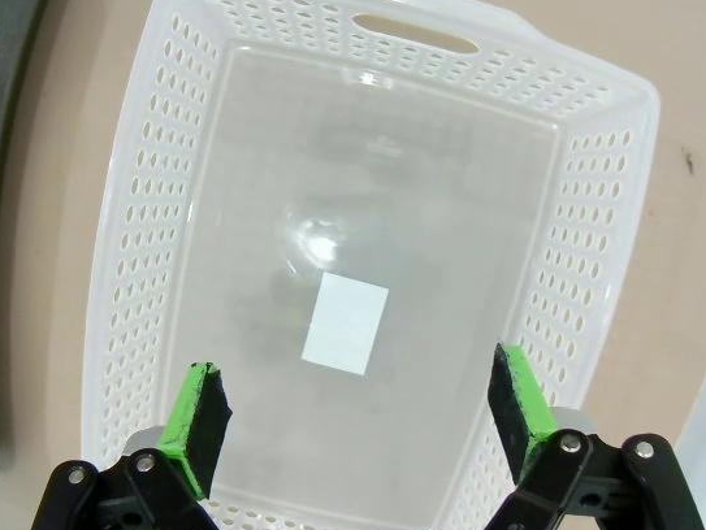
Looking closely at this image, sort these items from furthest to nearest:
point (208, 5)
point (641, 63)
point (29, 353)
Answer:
point (29, 353)
point (641, 63)
point (208, 5)

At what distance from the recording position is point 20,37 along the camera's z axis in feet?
0.733

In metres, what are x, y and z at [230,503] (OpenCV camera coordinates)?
(-0.079, 0.155, 0.274)

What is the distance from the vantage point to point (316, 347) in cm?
25.7

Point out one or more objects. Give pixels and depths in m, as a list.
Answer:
- small white label [346,326]: 0.255 m
- basket floor [362,234]: 0.248 m

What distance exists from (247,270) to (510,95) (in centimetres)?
16.6

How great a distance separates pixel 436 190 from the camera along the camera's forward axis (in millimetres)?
244

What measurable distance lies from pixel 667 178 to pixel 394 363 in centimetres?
20.2

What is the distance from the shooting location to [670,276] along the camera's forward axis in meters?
0.252

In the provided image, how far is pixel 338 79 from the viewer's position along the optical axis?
0.235 meters

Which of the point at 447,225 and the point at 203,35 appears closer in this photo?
the point at 203,35

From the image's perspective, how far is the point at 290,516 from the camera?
276 millimetres

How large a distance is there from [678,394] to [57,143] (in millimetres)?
435

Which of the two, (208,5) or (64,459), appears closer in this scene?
(208,5)

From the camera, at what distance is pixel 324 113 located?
0.238 metres

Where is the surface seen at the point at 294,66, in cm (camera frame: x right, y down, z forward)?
(-3.1, -10.4, 23.4)

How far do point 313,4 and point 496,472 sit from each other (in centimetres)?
24.6

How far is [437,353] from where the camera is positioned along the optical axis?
0.258 m
